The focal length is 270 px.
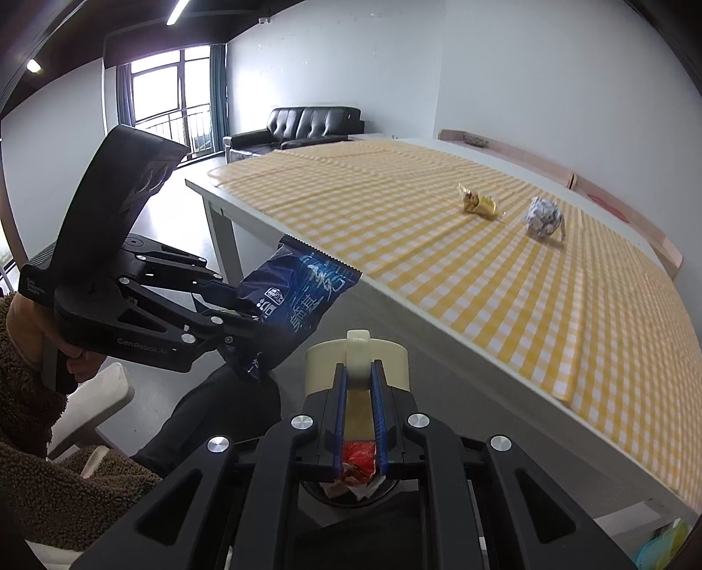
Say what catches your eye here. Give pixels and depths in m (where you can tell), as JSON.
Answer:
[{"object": "black sofa", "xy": [303, 127], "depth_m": 2.461}, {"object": "white chair", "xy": [97, 399]}, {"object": "cream cup", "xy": [358, 364], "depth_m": 0.117}, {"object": "yellow checked cloth", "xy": [483, 272], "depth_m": 0.259}]

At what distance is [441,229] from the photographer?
0.329 meters

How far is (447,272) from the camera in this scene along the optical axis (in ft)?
0.831

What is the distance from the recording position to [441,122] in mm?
1611

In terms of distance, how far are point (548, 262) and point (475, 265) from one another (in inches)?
5.40

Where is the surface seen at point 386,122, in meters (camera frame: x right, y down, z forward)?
(0.297, -1.678, 2.128)

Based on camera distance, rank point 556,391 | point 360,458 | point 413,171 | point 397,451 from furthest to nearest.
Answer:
point 360,458
point 413,171
point 556,391
point 397,451

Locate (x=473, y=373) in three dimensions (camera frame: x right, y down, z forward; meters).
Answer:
(0.091, 0.054, 0.191)

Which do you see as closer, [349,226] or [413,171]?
[349,226]

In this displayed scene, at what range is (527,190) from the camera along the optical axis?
0.623m

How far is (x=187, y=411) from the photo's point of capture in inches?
12.96

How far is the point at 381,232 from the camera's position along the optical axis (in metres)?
0.311

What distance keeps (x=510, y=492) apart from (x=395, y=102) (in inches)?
104.84

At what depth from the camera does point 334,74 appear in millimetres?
2146

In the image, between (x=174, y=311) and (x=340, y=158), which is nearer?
(x=174, y=311)

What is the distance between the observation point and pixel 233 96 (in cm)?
348.8

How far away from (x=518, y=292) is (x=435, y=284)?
0.307ft

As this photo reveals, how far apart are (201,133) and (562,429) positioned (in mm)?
5873
